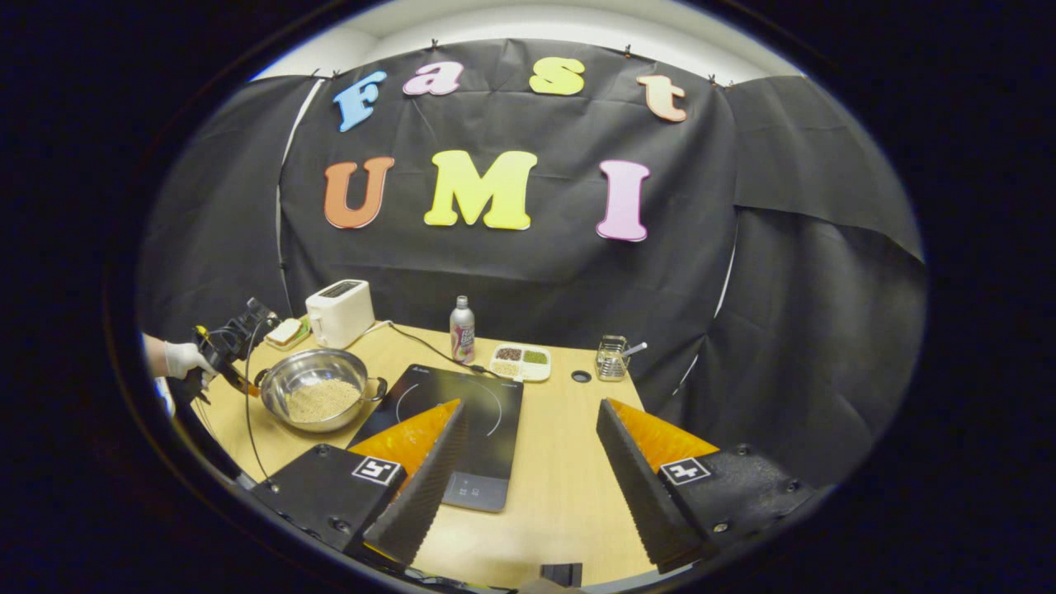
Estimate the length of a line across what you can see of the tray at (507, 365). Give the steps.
True span ≈ 16.4 cm
Edge pixels: (492, 357), (550, 367)
Span in the image = √((550 - 492)² + (367 - 357)²) = 59 px
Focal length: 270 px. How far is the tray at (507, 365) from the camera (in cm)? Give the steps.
Depth = focal length · true span / span in the image = 270 · 16.4 / 59 = 75.1 cm
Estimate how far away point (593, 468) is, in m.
0.38
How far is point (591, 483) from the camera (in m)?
0.34
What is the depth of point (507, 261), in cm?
86.8
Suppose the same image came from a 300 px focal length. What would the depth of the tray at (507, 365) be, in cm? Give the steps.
Depth = focal length · true span / span in the image = 300 · 16.4 / 59 = 83.4 cm
